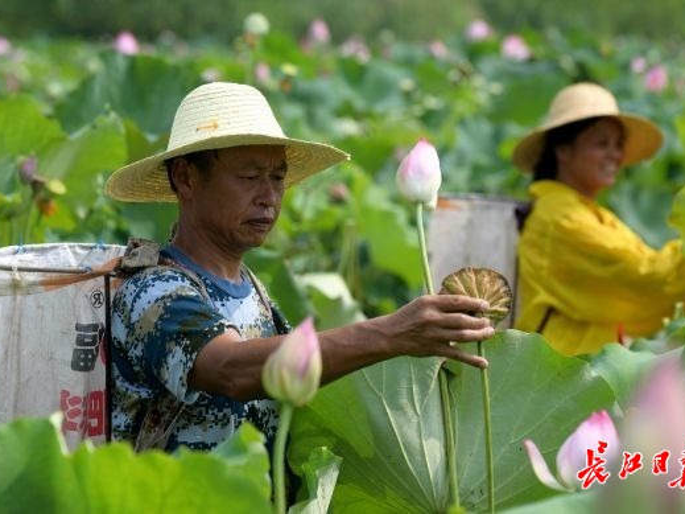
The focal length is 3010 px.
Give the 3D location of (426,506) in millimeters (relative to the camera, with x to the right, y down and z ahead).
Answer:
(127, 374, 4508)

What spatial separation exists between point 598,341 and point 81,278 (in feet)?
10.5

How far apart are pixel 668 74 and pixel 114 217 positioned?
13040mm

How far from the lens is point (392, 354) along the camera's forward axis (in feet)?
12.9

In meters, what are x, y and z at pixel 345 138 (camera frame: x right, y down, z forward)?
(0.01, -0.48, 12.20)

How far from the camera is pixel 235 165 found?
4673mm

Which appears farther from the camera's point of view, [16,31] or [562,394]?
[16,31]

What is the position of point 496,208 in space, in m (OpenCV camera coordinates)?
(0.45, -0.14, 8.69)

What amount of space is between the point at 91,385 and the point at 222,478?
1487 millimetres

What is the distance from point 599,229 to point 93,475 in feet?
14.3

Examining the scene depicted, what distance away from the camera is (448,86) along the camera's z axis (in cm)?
1710

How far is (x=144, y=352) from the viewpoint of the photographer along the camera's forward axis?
4.41 m

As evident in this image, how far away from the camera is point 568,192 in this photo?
309 inches

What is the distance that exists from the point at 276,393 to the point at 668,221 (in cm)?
297

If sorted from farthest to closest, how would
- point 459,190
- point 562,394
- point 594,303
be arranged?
point 459,190
point 594,303
point 562,394

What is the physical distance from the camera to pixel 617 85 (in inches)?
668

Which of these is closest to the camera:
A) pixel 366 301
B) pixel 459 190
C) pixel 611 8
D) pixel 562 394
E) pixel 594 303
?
pixel 562 394

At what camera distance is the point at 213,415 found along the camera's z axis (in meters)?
4.55

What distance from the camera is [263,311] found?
4861 mm

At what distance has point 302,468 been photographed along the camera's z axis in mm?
4405

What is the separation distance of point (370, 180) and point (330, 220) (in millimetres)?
360

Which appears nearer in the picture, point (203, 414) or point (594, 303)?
point (203, 414)
